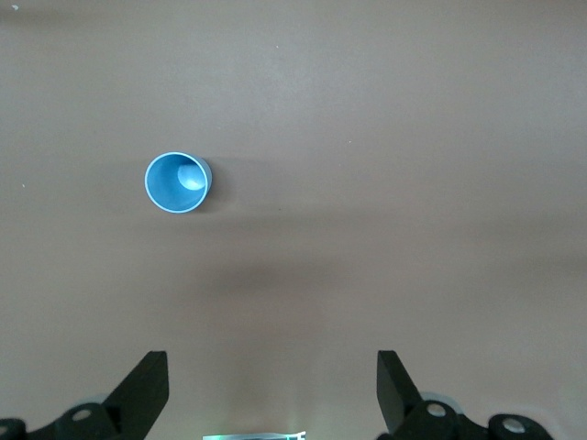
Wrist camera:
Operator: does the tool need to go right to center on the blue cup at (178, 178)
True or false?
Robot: False.
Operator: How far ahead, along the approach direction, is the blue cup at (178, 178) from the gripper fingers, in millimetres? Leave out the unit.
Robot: 392
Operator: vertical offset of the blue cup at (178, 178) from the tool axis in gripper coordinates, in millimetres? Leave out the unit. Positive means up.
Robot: 99
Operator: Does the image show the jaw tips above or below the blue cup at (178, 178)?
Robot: Below.
